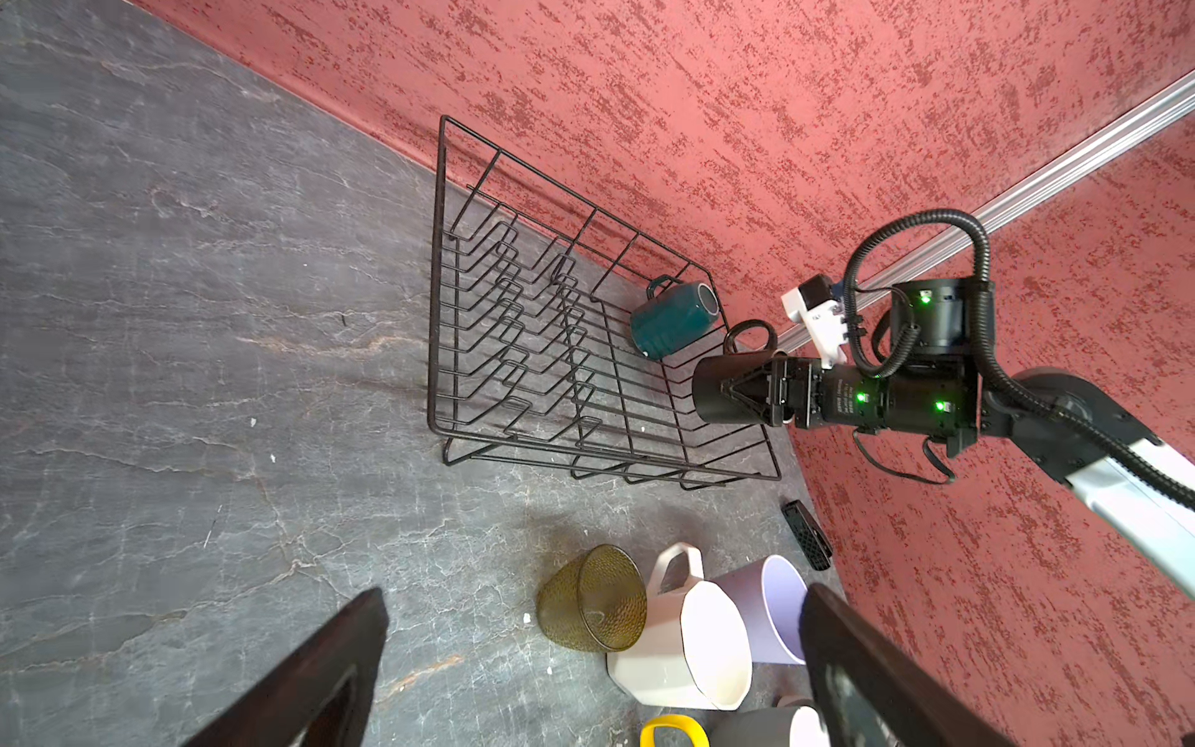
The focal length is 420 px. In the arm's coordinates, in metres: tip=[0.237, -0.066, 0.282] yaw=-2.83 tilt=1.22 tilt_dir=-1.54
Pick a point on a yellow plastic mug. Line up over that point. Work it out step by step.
Yellow plastic mug: pixel (670, 719)
Where the gripper would land: (321, 688)
Offset right in the picture ≈ 0.253 m
Offset up in the picture ≈ -0.017 m
Picture right, in the arm's axes = (cos(yaw), sin(yaw)) = (cos(-2.83), sin(-2.83)) = (-0.952, -0.307)
Picture up, in the arm's axes = (-sin(yaw), cos(yaw)) = (0.307, -0.952)
Move = offset right · picture right + offset up · picture up = 0.253 · (-0.952, -0.307) + (-0.017) · (0.307, -0.952) = (-0.246, -0.061) m
New position = tip + move = (0.237, -0.066) + (-0.246, -0.061) = (-0.009, -0.127) m
Length of the move = √((-0.246)² + (-0.061)²) = 0.253 m
Already lined up (within 0.02 m)? 0.253 ≥ 0.02, so no
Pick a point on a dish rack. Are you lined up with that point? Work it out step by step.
Dish rack: pixel (545, 393)
Where the gripper would land: (321, 688)
Offset right in the picture ≈ 0.143 m
Offset up in the picture ≈ 0.268 m
Picture right, in the arm's axes = (cos(yaw), sin(yaw)) = (cos(-2.83), sin(-2.83)) = (-0.952, -0.307)
Picture up, in the arm's axes = (-sin(yaw), cos(yaw)) = (0.307, -0.952)
Move = offset right · picture right + offset up · picture up = 0.143 · (-0.952, -0.307) + 0.268 · (0.307, -0.952) = (-0.054, -0.299) m
New position = tip + move = (0.237, -0.066) + (-0.054, -0.299) = (0.183, -0.365) m
Length of the move = √((-0.054)² + (-0.299)²) = 0.304 m
Lined up (within 0.02 m)? 0.304 ≥ 0.02, so no
